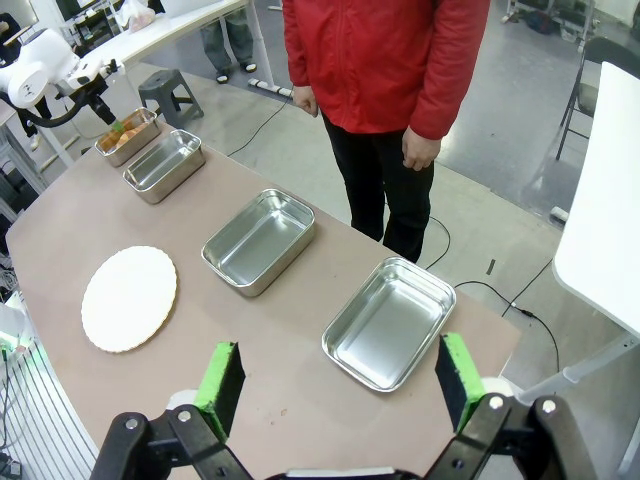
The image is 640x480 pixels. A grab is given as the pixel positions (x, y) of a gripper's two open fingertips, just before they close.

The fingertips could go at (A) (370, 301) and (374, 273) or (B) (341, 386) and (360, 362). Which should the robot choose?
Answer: B

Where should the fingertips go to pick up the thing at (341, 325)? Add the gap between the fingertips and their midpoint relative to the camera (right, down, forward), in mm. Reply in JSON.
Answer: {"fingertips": [[358, 280], [386, 294]], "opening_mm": 49, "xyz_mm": [79, 62, 547]}

